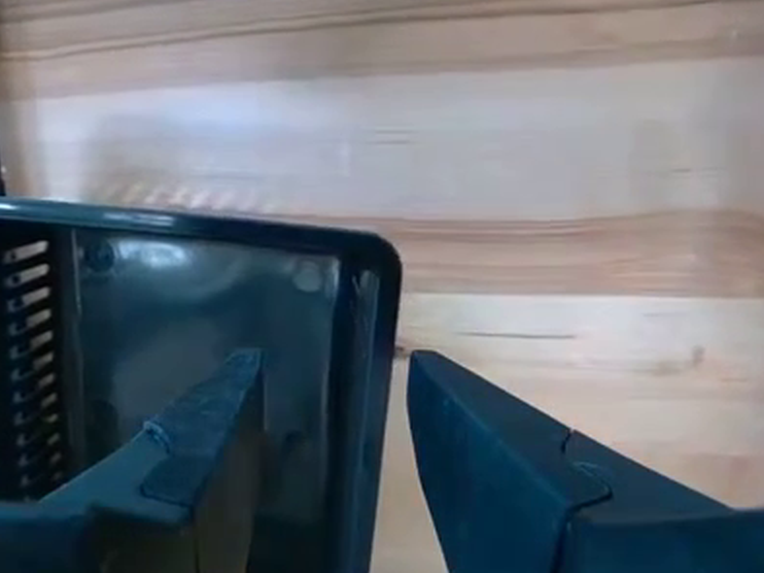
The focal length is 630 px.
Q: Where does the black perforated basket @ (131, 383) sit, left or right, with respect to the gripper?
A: Left
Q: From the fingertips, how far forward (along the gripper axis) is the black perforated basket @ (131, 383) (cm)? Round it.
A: Approximately 7 cm
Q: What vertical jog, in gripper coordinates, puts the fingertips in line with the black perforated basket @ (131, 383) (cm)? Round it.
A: 4 cm down
